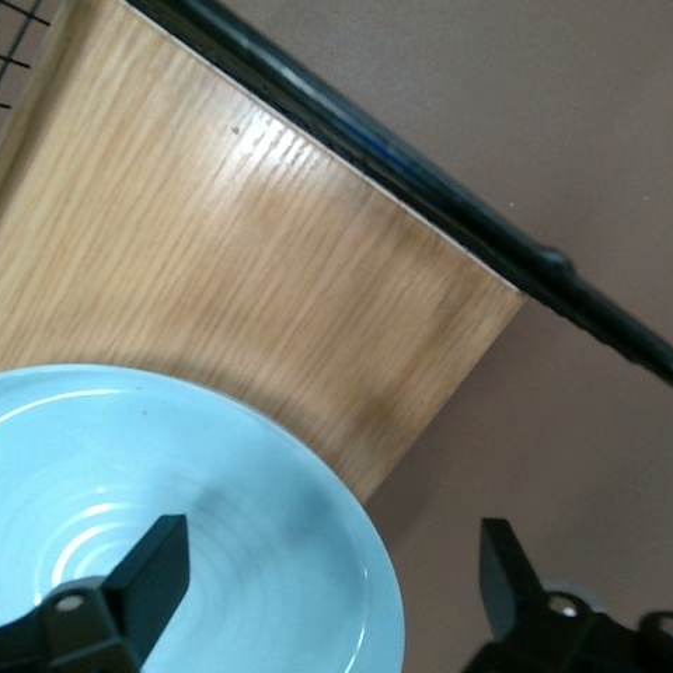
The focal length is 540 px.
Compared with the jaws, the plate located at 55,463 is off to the left.
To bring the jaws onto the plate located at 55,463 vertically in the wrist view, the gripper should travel 2 centimetres up.
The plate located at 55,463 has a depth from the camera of 17 centimetres.
